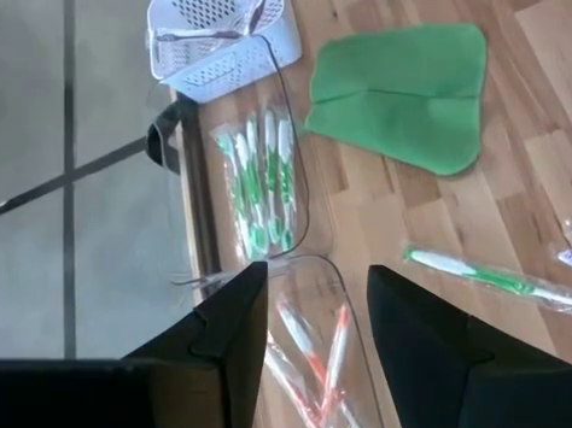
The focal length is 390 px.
If someone wants the gripper to touch the green-and-white toothbrush at pixel <225, 139>, which way, right or left, should they move it in the camera's view?
=> left
From the camera's view, does the green-and-white toothbrush at pixel <225, 139> add to the count of things on the gripper's right side?
=> no
For the longest reach from an image edge to the green cloth at pixel <398, 77>, should the arm enter from the right or left edge?
=> left
